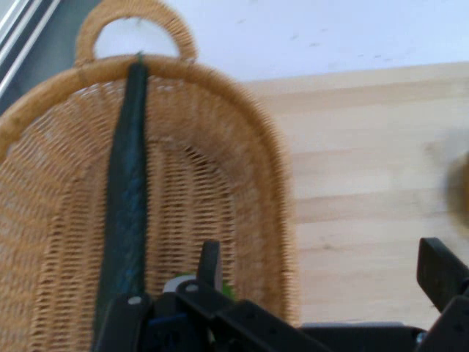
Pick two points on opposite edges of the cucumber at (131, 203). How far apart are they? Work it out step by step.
Actual size ≈ 3.2 cm
Edges: (106, 202), (147, 205)
Size in pixels = √((147 − 106)² + (205 − 202)²) = 41 px
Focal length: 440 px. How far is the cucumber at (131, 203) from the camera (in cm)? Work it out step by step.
Depth = focal length × actual size ÷ size in pixels = 440 × 3.2 ÷ 41 = 34.3 cm
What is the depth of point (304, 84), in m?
0.479
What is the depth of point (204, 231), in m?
0.392
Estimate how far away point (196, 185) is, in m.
0.412
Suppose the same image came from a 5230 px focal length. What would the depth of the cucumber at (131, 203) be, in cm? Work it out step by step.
Depth = focal length × actual size ÷ size in pixels = 5230 × 3.2 ÷ 41 = 408.2 cm
